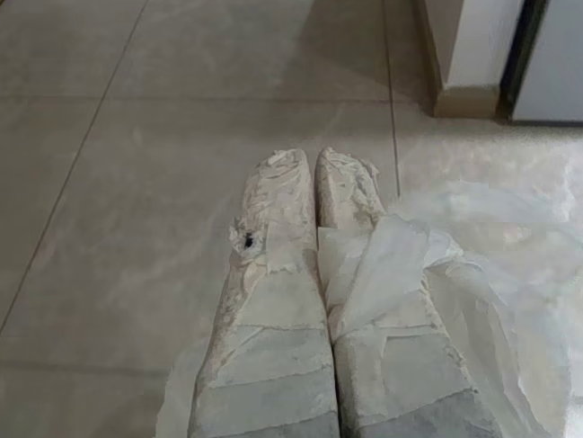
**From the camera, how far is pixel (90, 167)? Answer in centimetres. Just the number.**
109

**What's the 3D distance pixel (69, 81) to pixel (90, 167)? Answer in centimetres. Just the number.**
30

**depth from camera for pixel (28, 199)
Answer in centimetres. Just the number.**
104

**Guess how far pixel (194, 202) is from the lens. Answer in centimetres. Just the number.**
102

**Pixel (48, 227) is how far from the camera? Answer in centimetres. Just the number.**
99

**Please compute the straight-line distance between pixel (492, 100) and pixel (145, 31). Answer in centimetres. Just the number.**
83

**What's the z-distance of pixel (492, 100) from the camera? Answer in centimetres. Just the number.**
112

